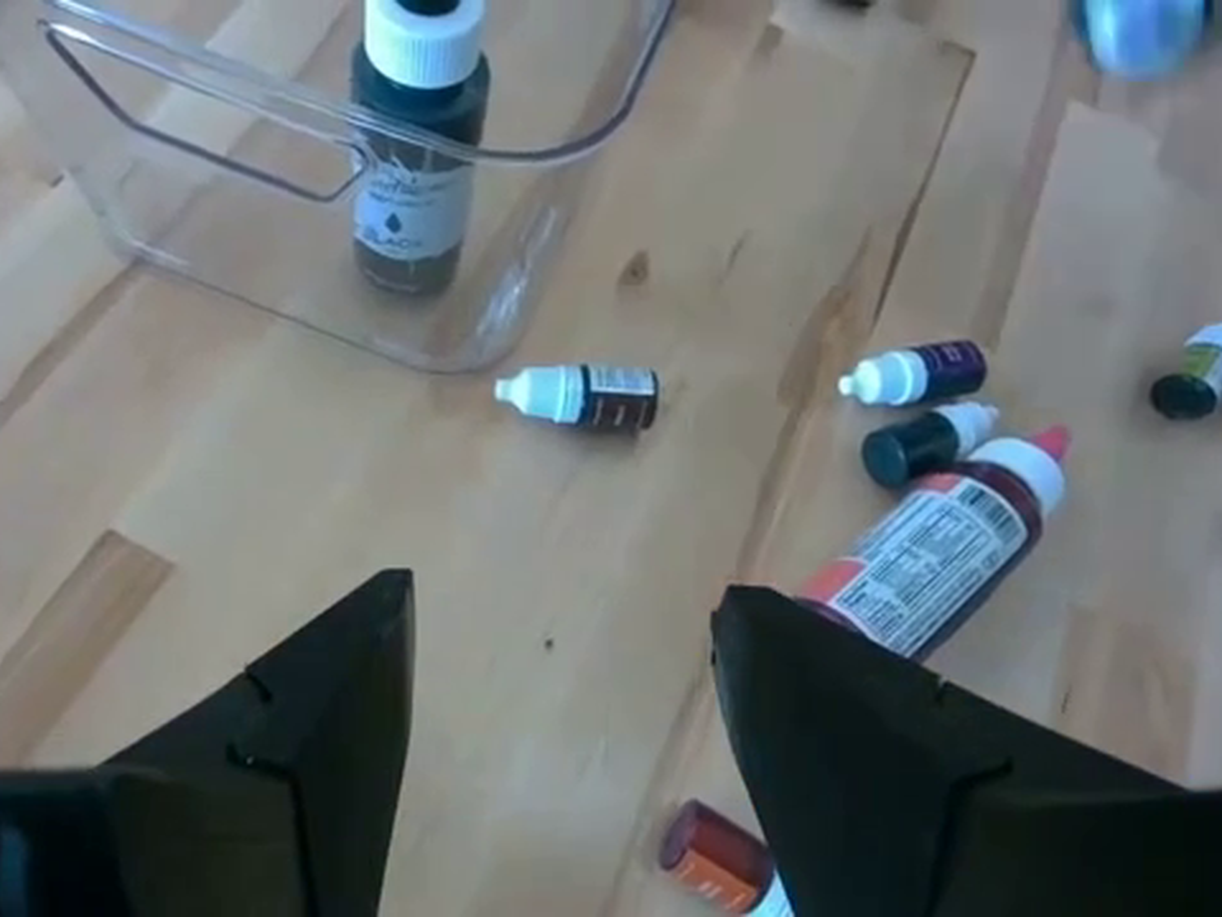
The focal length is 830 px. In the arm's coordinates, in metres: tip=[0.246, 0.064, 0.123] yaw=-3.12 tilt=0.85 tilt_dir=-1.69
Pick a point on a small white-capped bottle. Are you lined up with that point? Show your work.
Small white-capped bottle: at (584, 396)
Spot straight below the gripper: (467, 760)
Error right in the image ≈ 0.031 m
Error up in the image ≈ 0.100 m
Image right, in the arm's axes = (cos(yaw), sin(yaw)) = (cos(-3.12), sin(-3.12)) = (-1.000, -0.022)
Image up, in the arm's axes = (-sin(yaw), cos(yaw)) = (0.022, -1.000)
Move = error right × image right + error up × image up = 0.031 × (-1.000, -0.022) + 0.100 × (0.022, -1.000) = (-0.029, -0.101) m
Target = tip + move = (0.246, 0.064) + (-0.029, -0.101) = (0.217, -0.037) m
Distance to move = √((-0.029)² + (-0.101)²) = 0.105 m
Lined up (within 0.02 m)? 0.105 ≥ 0.02, so no
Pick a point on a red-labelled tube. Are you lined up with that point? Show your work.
Red-labelled tube: at (940, 551)
Spot straight below the gripper: (467, 760)
Error right in the image ≈ 0.124 m
Error up in the image ≈ 0.049 m
Image right, in the arm's axes = (cos(yaw), sin(yaw)) = (cos(-3.12), sin(-3.12)) = (-1.000, -0.022)
Image up, in the arm's axes = (-sin(yaw), cos(yaw)) = (0.022, -1.000)
Move = error right × image right + error up × image up = 0.124 × (-1.000, -0.022) + 0.049 × (0.022, -1.000) = (-0.123, -0.052) m
Target = tip + move = (0.246, 0.064) + (-0.123, -0.052) = (0.123, 0.012) m
Distance to move = √((-0.123)² + (-0.052)²) = 0.134 m
Lined up (within 0.02 m)? 0.134 ≥ 0.02, so no
